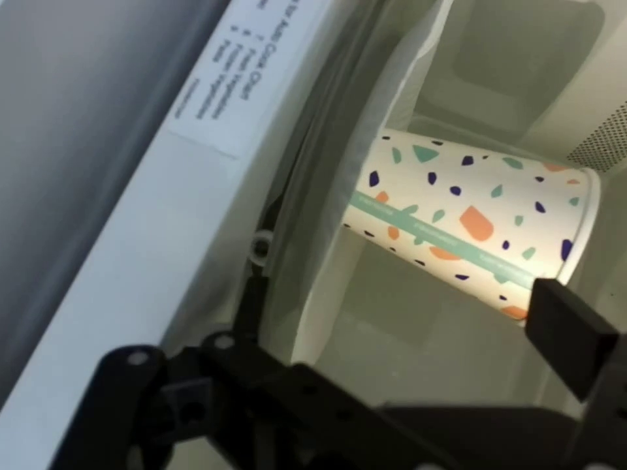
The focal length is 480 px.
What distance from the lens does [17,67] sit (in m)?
0.106

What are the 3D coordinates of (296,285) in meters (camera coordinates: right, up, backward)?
(-0.006, -0.019, -0.181)

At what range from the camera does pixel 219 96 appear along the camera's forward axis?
13.9 centimetres

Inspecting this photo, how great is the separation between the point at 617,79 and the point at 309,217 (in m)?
0.259

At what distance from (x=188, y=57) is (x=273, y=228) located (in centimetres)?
6.7

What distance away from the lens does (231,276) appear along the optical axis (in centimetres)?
15.9

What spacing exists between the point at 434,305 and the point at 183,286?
1.128ft

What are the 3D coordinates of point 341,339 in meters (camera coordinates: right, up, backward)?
(0.026, -0.094, -0.432)

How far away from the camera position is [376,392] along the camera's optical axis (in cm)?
42.3

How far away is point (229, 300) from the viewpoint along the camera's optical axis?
17.0 centimetres

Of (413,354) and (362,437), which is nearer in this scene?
(362,437)

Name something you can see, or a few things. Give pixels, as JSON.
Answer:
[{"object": "white cup", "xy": [466, 209]}]

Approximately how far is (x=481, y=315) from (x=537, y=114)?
0.177 meters

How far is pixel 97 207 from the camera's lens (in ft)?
0.496

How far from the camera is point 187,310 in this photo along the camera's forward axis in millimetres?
131

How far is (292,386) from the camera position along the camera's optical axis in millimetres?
91

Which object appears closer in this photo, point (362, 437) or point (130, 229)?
point (362, 437)

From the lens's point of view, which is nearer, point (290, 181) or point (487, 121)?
point (290, 181)
